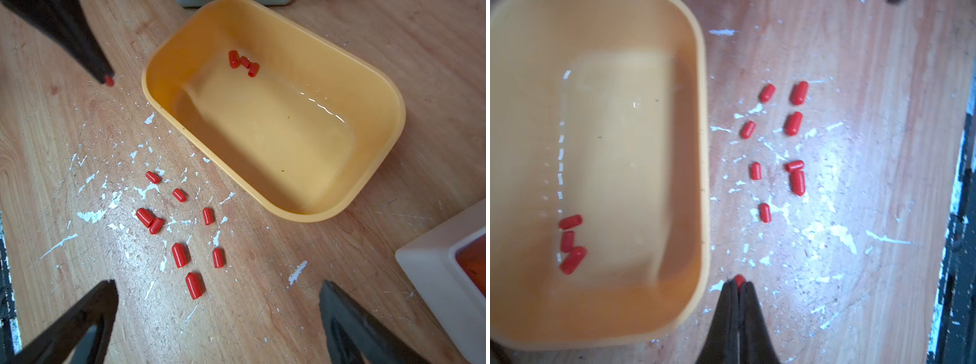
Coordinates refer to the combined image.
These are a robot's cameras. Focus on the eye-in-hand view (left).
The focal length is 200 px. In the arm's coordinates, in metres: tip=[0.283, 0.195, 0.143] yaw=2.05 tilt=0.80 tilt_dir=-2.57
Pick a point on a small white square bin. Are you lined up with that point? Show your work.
Small white square bin: at (428, 261)
Where the gripper would land, going straight down: (233, 271)
Offset right in the picture ≈ 0.153 m
Offset up in the picture ≈ 0.012 m
Picture right, in the arm's axes = (cos(yaw), sin(yaw)) = (cos(2.05), sin(2.05)) = (-0.461, 0.887)
Picture up, in the arm's axes = (-sin(yaw), cos(yaw)) = (-0.887, -0.461)
Move = offset right × picture right + offset up × picture up = 0.153 × (-0.461, 0.887) + 0.012 × (-0.887, -0.461) = (-0.081, 0.130) m
Target = tip + move = (0.283, 0.195) + (-0.081, 0.130) = (0.202, 0.325) m
Distance to move = √((-0.081)² + 0.130²) = 0.153 m
Lined up (within 0.02 m)? 0.153 ≥ 0.02, so no
